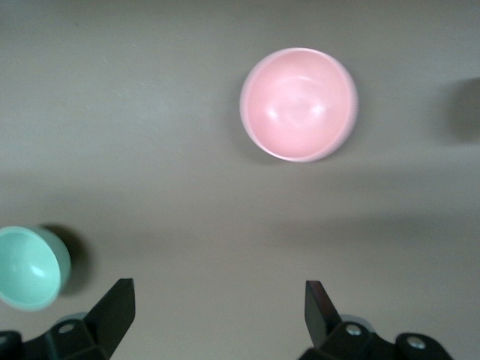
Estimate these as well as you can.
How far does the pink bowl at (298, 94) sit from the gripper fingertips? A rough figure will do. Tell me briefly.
My estimate: 30 cm.
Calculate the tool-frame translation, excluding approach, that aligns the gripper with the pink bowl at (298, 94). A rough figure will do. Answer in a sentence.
You'd move 9 cm right and 15 cm up.
